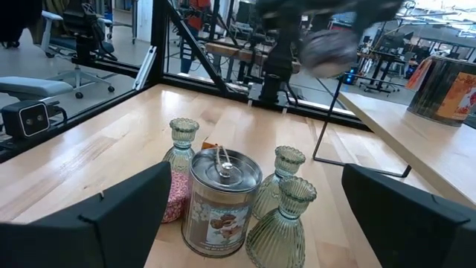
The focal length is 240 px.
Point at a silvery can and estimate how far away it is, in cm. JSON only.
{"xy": [222, 201], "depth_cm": 21.6}
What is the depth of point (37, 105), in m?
0.36
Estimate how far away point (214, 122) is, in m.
0.57
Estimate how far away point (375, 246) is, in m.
0.09
